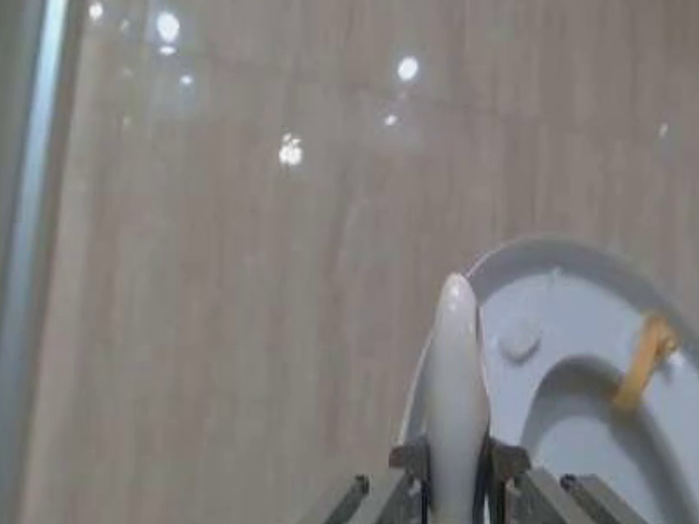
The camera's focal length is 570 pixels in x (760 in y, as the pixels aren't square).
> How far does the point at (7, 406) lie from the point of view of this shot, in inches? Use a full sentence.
The point at (7, 406) sits 27.4in from the camera.
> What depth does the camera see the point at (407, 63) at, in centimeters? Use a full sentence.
Relative to the camera, the point at (407, 63) sits at a depth of 85.6cm.
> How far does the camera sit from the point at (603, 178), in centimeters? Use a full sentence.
The distance between the lens and the point at (603, 178) is 83.4cm.
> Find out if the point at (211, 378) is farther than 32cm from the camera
yes
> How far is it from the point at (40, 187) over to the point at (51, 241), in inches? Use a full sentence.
A straight line from the point at (40, 187) to the point at (51, 241) would be 2.0in long.
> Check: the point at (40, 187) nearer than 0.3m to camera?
no
